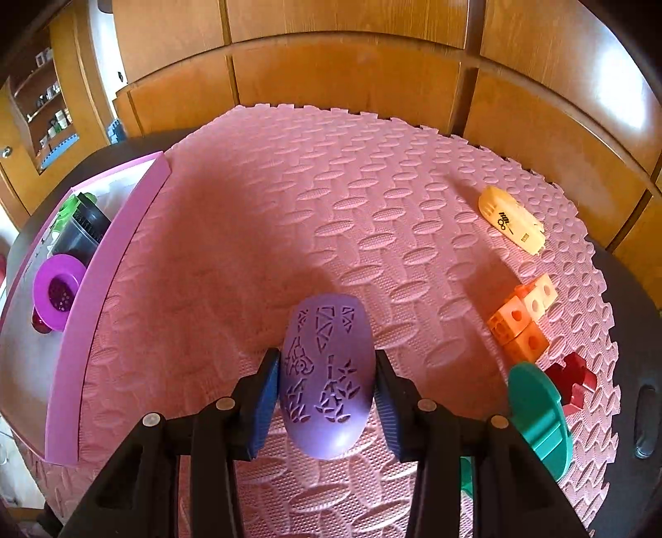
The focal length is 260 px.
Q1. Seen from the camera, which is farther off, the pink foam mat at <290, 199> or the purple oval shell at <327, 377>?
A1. the pink foam mat

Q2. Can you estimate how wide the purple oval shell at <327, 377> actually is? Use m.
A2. 0.040 meters

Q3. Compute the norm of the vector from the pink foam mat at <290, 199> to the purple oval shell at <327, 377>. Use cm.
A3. 14.8 centimeters

